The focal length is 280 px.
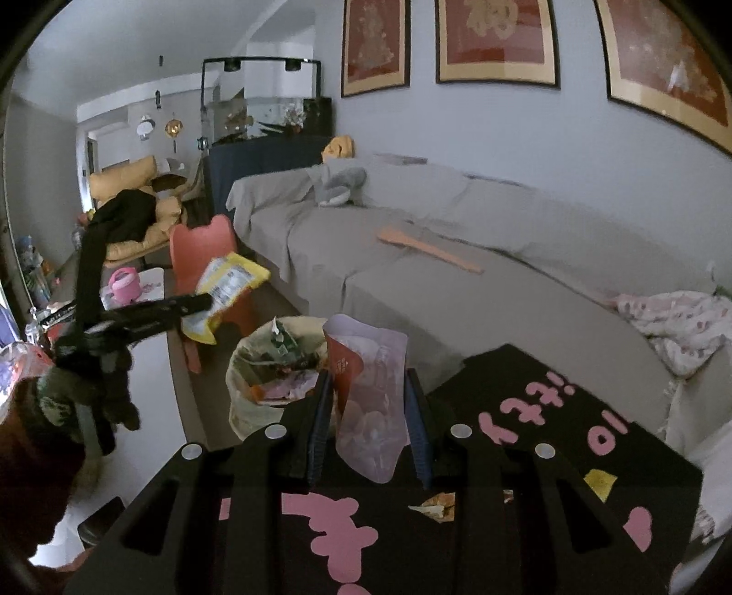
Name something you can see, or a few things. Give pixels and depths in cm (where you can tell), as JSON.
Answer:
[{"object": "black table", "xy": [526, 389], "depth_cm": 40.1}, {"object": "patterned cloth", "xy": [677, 321]}, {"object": "grey covered sofa", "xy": [412, 275], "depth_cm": 85.7}, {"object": "crumpled scrap", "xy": [437, 506], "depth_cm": 22.3}, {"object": "yellow wrapper", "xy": [231, 277], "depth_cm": 29.6}]

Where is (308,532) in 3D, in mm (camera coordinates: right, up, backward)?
(-61, -236, -223)

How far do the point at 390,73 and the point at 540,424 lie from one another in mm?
1950

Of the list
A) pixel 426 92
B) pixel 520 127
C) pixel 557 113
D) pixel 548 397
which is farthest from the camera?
pixel 426 92

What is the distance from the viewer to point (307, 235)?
115.9 centimetres

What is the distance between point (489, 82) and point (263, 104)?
1.582 m

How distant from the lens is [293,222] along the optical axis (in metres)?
1.268

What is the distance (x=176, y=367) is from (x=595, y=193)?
1.578m

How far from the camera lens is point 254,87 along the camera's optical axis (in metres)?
2.393

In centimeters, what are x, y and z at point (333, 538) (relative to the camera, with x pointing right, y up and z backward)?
(-3.4, -23.8, -21.9)

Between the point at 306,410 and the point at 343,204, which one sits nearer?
the point at 306,410

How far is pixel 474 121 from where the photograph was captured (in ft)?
3.678

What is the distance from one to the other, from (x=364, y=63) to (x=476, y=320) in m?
1.939

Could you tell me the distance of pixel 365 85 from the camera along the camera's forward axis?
153.1 cm

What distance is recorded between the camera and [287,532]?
22.0cm

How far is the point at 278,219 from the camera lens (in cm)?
134.2

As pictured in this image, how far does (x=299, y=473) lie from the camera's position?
0.217 ft

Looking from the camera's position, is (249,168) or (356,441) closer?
(356,441)
